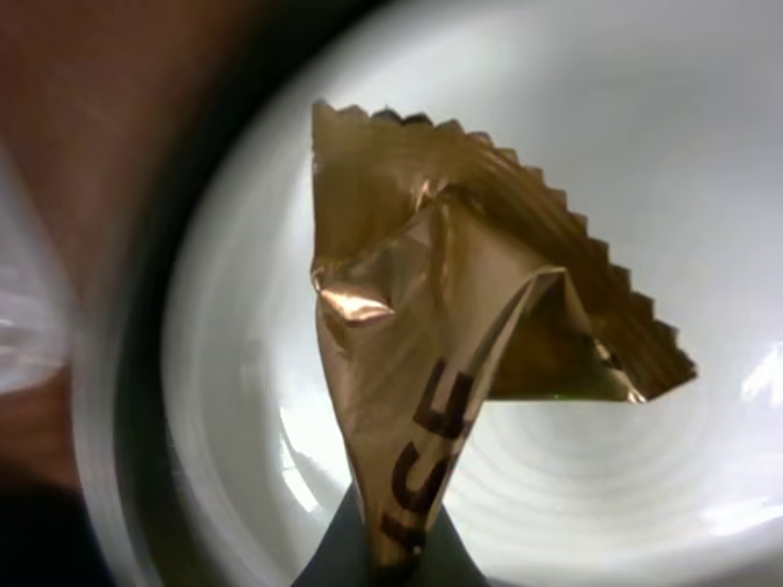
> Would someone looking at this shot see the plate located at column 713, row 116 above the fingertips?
Yes.
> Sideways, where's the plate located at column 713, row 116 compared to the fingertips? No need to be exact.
From here, 2 inches to the right.
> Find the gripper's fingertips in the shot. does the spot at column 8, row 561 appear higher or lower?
The spot at column 8, row 561 is lower in the shot.
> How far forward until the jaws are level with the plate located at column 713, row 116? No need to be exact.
1 inch forward.
